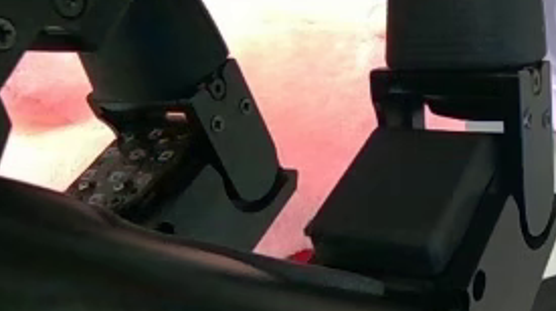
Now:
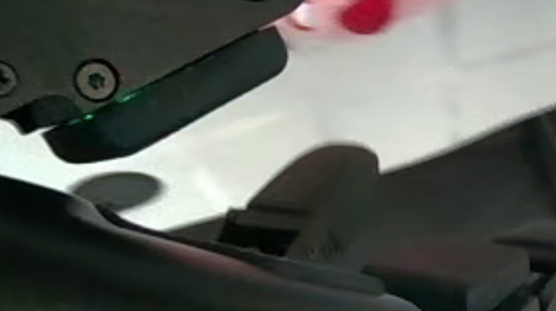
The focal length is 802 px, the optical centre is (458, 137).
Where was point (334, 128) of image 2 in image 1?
out of view
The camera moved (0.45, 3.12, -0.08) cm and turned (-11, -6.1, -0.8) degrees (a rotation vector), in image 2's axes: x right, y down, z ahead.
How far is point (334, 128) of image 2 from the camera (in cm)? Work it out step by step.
Match in image 1: out of view, so can't triangulate
Depth by eye ≈ 51.6 cm
